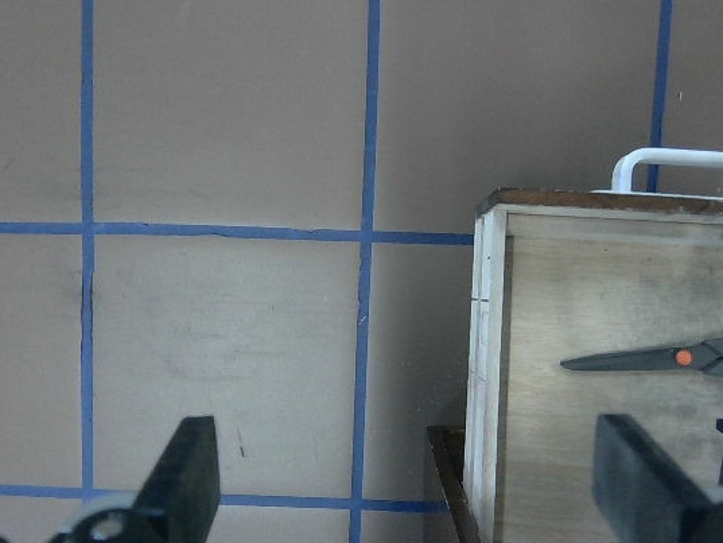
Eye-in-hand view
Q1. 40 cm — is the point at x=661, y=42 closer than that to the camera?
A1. No

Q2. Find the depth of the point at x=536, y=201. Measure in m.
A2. 0.355 m

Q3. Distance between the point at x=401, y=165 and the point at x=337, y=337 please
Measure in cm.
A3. 15.8 cm

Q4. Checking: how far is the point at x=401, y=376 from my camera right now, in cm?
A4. 53.9 cm

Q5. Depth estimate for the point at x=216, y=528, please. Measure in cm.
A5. 54.3 cm

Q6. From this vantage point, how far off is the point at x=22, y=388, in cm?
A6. 53.9 cm

